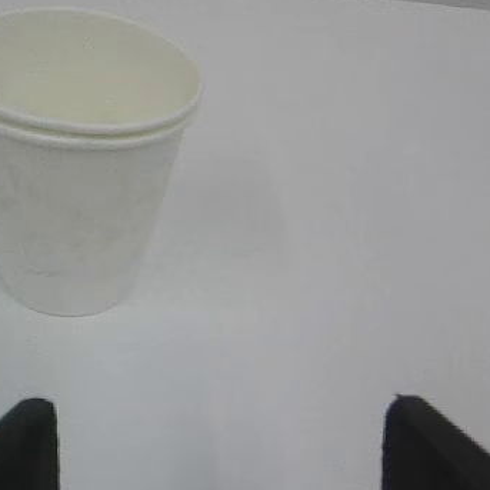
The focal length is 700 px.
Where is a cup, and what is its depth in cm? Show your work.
Location: (73, 103)
Edges: (46, 11), (133, 280)
Span in pixels = sqrt((133 - 46)^2 + (280 - 11)^2) = 283 px
True span: about 9.6 cm
Depth = focal length * true span / span in pixels = 700 * 9.6 / 283 = 23.7 cm
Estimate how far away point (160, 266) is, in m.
0.282
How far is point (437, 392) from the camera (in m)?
0.258
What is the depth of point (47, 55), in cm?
23.6
